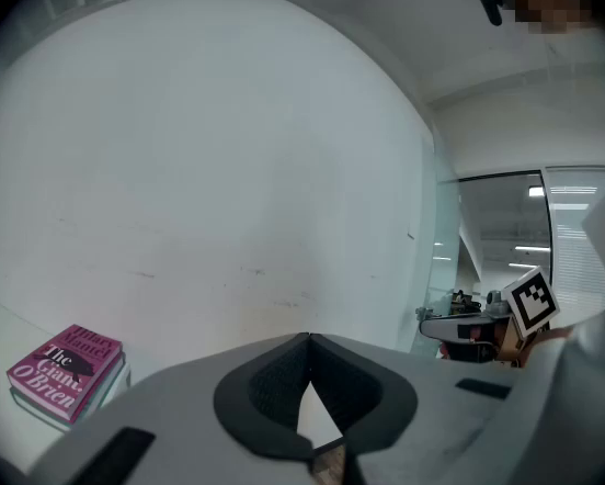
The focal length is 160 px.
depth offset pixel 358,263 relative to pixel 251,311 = 7.9 in
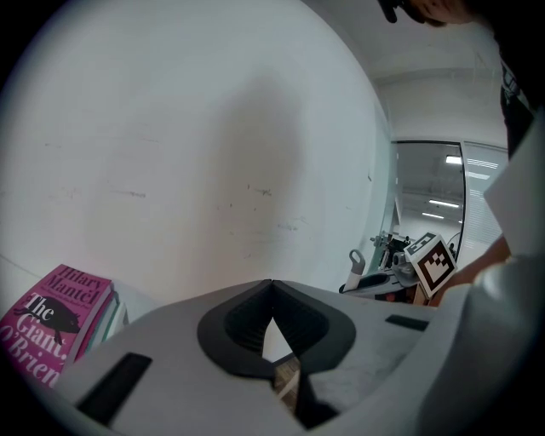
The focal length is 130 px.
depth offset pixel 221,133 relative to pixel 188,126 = 1.6 in
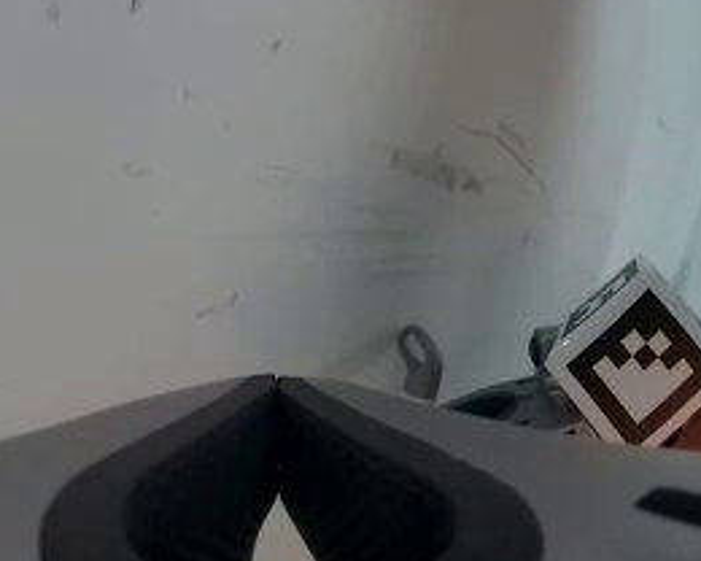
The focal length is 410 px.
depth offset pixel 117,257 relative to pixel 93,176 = 0.8 in
